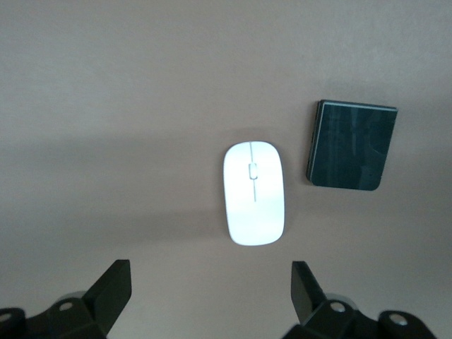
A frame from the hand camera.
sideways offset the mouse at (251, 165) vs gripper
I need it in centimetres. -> It's 3.4 cm to the right.
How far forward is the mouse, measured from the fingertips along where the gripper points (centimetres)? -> 12.2 cm forward.
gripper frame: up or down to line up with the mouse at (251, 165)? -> Shift up.
